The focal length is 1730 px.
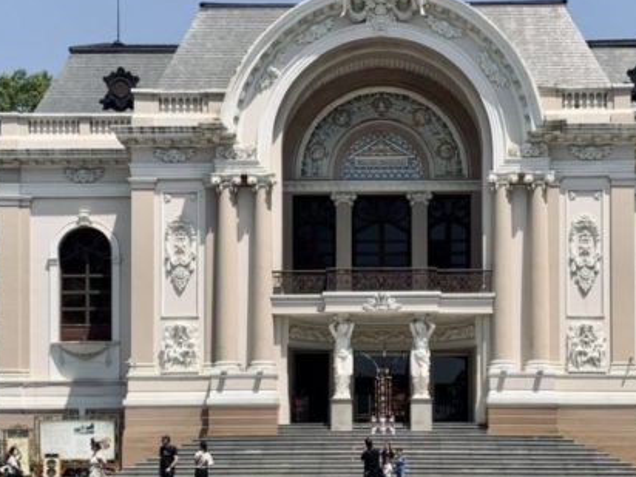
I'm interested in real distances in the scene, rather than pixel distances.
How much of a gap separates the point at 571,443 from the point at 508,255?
606cm

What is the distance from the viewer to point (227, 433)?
52.7m

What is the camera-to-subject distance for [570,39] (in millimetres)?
56301

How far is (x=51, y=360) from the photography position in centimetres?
5655

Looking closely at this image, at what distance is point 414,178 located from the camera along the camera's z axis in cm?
5695

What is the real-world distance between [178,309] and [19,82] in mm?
28755

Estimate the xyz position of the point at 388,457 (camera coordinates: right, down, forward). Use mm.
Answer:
(1837, 5724, 45180)

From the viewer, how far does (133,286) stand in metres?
54.2

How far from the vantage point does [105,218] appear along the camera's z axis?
56366 millimetres

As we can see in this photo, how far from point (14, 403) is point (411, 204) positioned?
14394 mm

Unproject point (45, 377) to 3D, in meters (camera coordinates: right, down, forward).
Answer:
(-8.83, 4.50, 56.50)

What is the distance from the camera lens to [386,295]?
5314cm

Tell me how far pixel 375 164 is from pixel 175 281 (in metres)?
8.07

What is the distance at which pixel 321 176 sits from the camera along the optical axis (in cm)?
5710

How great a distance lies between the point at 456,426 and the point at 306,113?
1141 centimetres

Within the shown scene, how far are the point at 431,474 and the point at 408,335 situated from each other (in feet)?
24.8

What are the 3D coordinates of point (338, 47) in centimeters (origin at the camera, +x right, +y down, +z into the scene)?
(65, -595, 5354)

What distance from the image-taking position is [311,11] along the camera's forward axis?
175 ft
